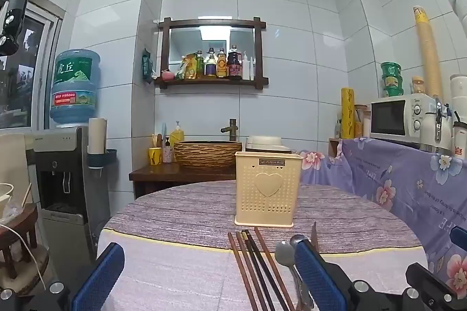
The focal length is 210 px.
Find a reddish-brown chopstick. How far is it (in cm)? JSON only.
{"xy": [238, 236], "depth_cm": 39.7}
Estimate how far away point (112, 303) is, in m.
0.216
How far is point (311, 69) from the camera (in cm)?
128.8
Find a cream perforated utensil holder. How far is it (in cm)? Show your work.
Location: (267, 178)
Edge pixels: (236, 188), (297, 191)
Size in the image = sqrt((297 - 236)^2 + (191 - 188)^2) = 61 px
True size ≈ 13.0 cm
Depth = focal length * true size / size in the image = 210 * 13.0 / 61 = 44.8 cm
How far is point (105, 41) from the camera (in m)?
0.934
